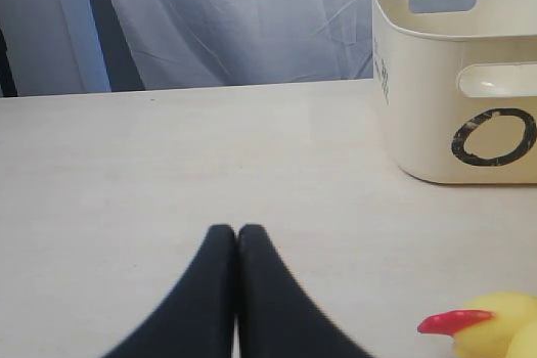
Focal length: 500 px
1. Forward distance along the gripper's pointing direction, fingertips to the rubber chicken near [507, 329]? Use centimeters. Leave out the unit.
10.9
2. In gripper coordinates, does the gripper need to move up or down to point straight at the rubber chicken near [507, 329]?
down
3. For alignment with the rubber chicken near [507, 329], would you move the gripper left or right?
right
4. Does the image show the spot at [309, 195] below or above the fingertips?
above
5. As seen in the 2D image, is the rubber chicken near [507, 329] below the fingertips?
yes
